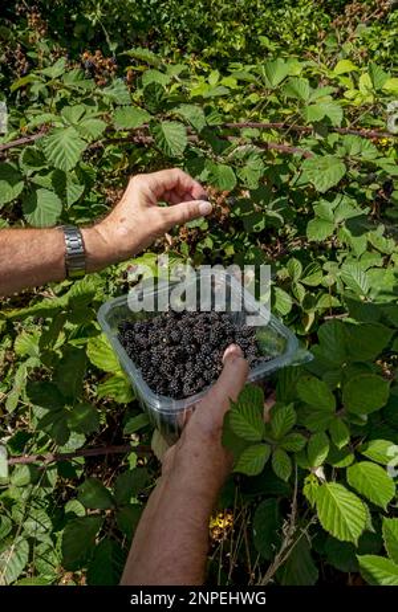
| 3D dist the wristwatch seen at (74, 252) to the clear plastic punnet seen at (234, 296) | 17.5 cm |
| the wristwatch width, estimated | 2.1 cm |
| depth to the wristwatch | 88.0 cm |
